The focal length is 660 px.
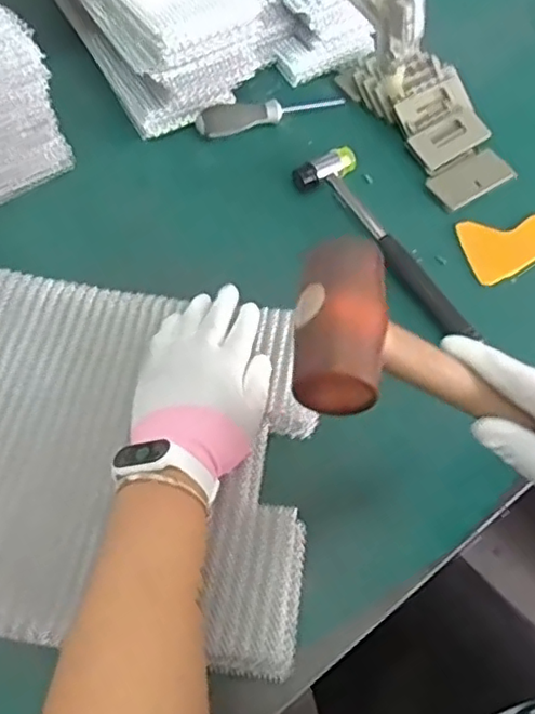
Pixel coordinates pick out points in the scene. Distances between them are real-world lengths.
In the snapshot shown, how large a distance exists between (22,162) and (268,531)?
1.311 ft

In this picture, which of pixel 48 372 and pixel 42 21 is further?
pixel 42 21

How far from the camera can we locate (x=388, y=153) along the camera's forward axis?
681 mm

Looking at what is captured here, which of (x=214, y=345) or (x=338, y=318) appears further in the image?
(x=214, y=345)

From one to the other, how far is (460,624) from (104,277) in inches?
18.14

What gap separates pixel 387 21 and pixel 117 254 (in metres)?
0.441

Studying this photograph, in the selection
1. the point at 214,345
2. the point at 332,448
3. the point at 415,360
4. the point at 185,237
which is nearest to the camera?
the point at 415,360

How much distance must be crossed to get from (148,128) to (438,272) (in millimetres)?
317

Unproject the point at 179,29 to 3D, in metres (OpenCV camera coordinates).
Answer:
(-0.094, -0.353, 0.720)

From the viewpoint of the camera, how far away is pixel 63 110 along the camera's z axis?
66.5 centimetres

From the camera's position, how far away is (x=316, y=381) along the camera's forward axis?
1.135 ft

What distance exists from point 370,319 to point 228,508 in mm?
198

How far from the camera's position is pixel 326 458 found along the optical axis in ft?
1.885

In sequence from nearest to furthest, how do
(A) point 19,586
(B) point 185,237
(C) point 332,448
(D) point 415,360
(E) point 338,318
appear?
(E) point 338,318 < (D) point 415,360 < (A) point 19,586 < (C) point 332,448 < (B) point 185,237

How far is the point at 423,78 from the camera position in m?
0.695

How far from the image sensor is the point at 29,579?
461 millimetres

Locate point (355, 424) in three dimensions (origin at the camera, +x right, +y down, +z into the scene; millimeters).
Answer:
(76, 59, 576)

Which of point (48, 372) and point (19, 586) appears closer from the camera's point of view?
point (19, 586)

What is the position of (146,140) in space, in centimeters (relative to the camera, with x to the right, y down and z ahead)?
(-12.2, -21.9, 67.2)

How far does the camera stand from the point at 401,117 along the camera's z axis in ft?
2.253

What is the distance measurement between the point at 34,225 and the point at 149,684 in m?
0.458

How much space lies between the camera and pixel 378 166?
0.672 metres

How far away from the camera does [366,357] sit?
35.1 centimetres
